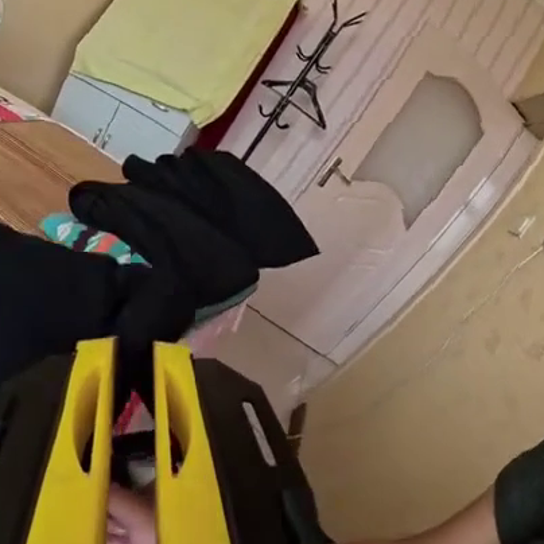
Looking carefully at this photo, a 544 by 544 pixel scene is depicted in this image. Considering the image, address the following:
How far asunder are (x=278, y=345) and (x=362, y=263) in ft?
2.791

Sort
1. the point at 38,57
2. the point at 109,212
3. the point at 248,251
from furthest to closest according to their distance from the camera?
the point at 38,57 > the point at 248,251 > the point at 109,212

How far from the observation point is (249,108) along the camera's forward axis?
2.470 m

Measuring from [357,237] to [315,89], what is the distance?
3.259ft

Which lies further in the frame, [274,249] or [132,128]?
[132,128]

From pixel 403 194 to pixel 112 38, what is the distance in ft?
6.986

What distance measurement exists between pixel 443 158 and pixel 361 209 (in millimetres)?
659

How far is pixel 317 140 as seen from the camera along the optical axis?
2.497m

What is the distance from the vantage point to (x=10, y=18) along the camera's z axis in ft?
5.100

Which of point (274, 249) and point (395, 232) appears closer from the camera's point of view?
point (274, 249)

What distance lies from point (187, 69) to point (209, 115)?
13.75 inches

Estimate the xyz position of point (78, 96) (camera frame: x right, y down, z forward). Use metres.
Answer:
(-1.192, -1.253, 2.228)

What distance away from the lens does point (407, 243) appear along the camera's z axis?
259.3 cm

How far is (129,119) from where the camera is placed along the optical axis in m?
2.232

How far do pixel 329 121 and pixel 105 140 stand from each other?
143.7 centimetres

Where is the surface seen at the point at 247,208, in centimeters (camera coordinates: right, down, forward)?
(-5.6, -15.4, 92.6)

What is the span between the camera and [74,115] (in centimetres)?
225.4

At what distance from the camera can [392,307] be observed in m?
2.674

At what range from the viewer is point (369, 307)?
2.748 meters

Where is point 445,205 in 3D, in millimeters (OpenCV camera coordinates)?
(1162, -461, 2487)

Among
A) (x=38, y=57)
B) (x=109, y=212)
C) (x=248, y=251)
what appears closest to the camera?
(x=109, y=212)

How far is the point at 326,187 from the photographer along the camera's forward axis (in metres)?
2.563
